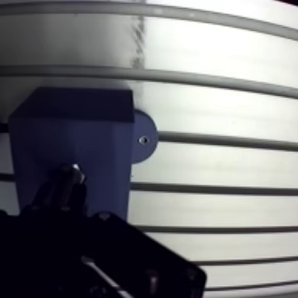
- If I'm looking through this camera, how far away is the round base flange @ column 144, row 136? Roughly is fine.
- About 24 centimeters
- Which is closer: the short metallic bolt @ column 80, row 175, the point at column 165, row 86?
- The short metallic bolt @ column 80, row 175
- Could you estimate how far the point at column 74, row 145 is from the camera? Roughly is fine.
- About 17 centimeters
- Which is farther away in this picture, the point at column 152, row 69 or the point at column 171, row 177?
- The point at column 171, row 177
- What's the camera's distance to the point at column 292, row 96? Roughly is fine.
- About 25 centimeters
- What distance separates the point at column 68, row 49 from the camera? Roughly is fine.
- About 21 centimeters
